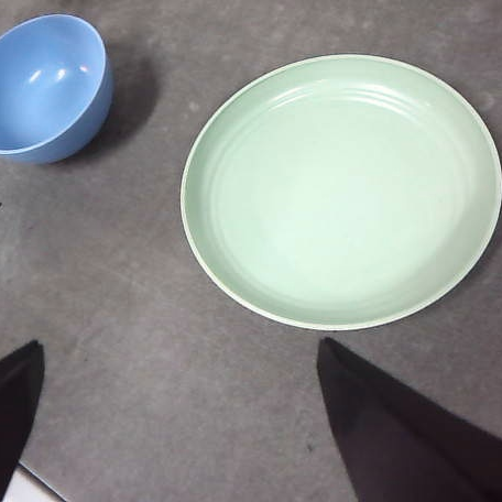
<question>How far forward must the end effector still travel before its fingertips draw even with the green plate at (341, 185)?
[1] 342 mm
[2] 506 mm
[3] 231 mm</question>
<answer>3</answer>
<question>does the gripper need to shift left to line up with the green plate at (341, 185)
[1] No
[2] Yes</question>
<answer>1</answer>
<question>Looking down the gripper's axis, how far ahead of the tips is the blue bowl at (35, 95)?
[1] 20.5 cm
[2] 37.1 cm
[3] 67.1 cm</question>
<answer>2</answer>
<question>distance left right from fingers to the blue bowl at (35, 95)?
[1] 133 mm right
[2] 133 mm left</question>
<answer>2</answer>
